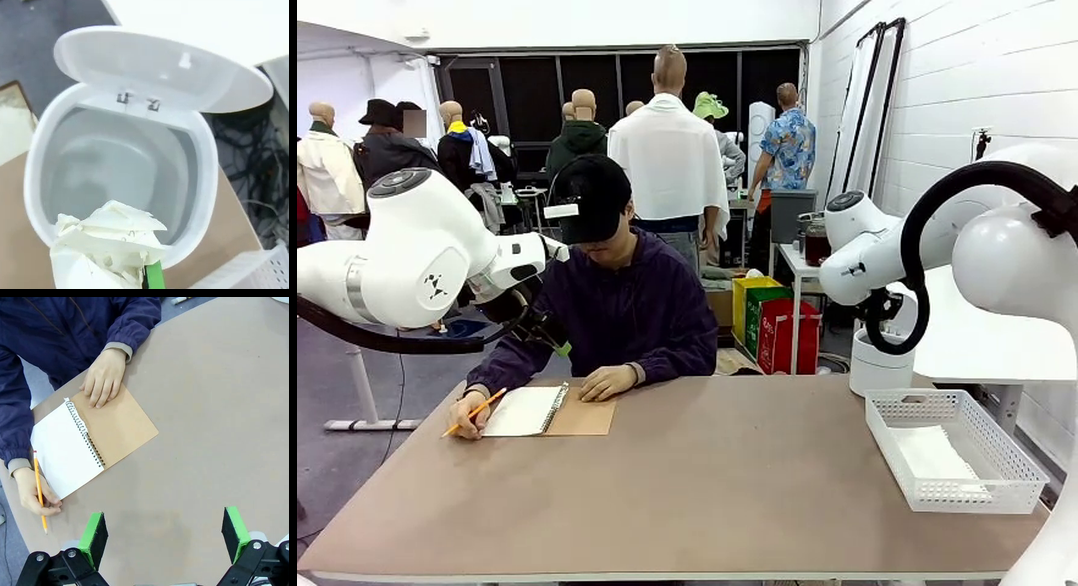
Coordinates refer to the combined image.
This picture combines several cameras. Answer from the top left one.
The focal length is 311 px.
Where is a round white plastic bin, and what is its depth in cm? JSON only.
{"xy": [117, 174], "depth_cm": 30.7}
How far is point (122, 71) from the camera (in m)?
0.161
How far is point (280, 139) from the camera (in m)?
1.404
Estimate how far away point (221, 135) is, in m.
1.334
